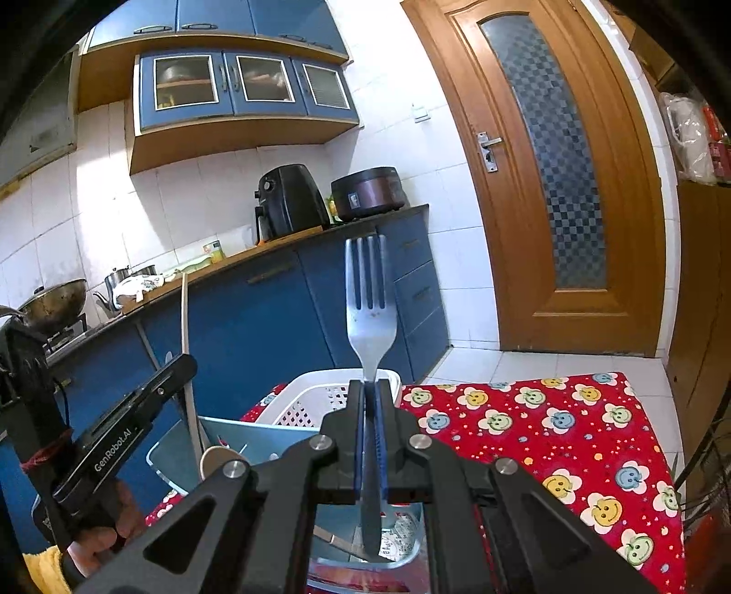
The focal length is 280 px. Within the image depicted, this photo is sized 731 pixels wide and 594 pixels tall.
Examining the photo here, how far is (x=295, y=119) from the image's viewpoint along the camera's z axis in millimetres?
951

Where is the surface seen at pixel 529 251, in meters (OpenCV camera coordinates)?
(0.708, -0.288, 1.046)

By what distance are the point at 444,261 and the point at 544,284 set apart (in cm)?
51.7

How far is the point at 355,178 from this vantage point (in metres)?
1.091

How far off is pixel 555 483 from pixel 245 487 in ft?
0.830

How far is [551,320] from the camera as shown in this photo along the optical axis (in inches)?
43.12

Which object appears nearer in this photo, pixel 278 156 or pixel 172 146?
pixel 172 146

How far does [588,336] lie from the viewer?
38.96 inches

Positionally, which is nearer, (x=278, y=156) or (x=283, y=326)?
(x=283, y=326)

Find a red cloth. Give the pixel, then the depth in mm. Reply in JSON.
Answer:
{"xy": [548, 439], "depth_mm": 223}

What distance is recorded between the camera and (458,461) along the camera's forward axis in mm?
69

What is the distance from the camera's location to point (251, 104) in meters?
0.776

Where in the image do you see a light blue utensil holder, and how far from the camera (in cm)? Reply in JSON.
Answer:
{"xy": [238, 443], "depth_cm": 17.9}

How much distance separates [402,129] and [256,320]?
3.756 ft

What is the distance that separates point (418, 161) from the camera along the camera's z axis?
1.189 m

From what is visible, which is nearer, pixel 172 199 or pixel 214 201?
pixel 172 199

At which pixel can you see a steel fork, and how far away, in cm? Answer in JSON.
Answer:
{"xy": [367, 302], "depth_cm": 13.7}

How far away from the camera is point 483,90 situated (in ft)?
2.670

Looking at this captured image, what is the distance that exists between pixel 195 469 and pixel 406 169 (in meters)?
1.418

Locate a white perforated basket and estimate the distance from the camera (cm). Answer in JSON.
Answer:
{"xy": [315, 398], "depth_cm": 32.3}

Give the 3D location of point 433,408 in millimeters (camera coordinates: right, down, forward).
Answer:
(86, 115, 336)
